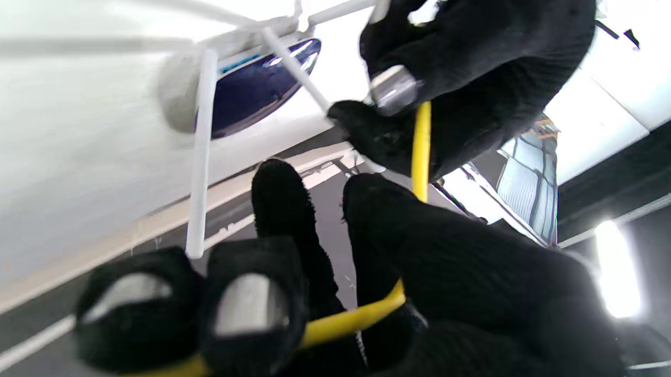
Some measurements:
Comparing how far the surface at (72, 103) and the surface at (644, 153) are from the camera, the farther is the surface at (644, 153).
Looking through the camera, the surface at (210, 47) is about 29.3 cm away.
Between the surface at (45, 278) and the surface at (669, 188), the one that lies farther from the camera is the surface at (669, 188).
